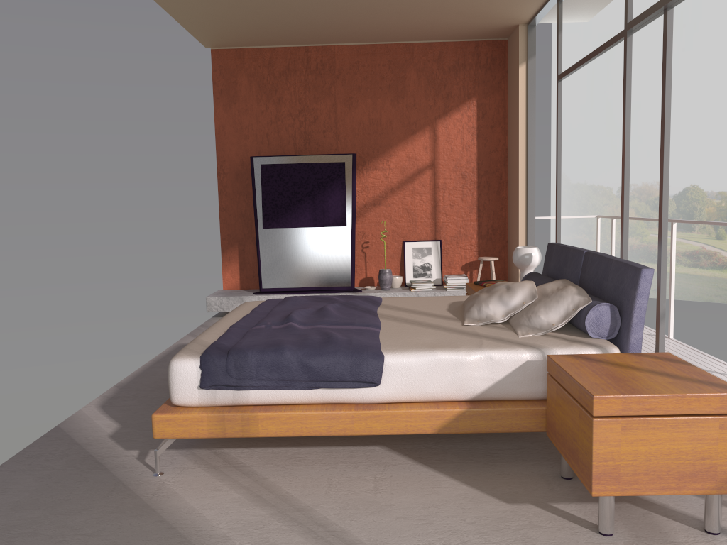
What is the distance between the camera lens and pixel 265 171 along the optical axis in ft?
23.6

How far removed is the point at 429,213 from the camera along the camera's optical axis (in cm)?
760

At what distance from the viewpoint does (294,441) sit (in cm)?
344

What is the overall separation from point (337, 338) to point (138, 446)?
129cm

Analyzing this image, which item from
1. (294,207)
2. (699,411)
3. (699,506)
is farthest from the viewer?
(294,207)

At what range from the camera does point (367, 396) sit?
3052 mm

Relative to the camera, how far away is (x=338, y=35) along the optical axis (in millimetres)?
7052

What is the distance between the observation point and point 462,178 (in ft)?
24.7

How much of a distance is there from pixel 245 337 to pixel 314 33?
4.67 m

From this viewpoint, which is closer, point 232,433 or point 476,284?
point 232,433

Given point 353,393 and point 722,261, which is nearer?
point 353,393

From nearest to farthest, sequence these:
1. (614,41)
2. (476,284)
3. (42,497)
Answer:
(42,497), (614,41), (476,284)

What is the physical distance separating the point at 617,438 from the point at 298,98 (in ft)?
19.9

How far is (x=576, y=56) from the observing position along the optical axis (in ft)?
76.3

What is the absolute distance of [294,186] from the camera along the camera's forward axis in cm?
718

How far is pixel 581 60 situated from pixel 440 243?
2.91m

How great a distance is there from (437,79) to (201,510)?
597 centimetres

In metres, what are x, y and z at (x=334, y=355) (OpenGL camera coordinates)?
(-0.14, -0.40, -3.02)

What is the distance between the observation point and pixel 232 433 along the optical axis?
302 cm

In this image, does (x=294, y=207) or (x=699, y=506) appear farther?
(x=294, y=207)

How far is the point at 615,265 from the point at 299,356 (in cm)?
175

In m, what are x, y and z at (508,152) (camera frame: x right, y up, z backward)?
(1.72, 1.42, -7.46)

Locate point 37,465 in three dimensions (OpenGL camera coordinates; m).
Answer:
(-1.66, -0.99, -3.21)
